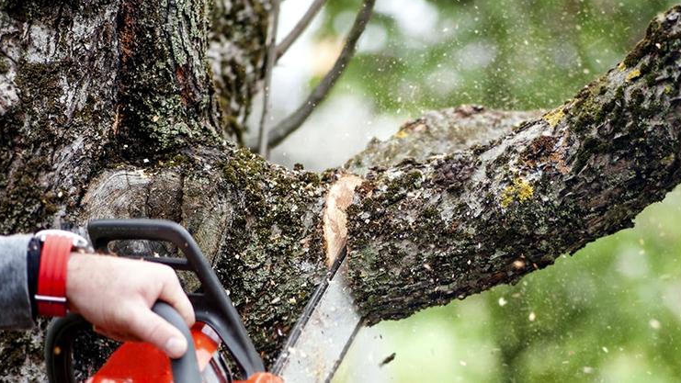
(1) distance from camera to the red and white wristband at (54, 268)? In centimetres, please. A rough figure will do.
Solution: 57
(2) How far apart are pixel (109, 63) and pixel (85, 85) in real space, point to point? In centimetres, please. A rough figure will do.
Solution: 4
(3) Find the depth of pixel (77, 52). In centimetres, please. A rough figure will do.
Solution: 78
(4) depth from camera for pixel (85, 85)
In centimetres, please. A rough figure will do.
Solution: 79
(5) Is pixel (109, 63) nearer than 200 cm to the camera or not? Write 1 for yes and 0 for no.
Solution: 1
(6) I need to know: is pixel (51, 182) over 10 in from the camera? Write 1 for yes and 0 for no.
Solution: 1
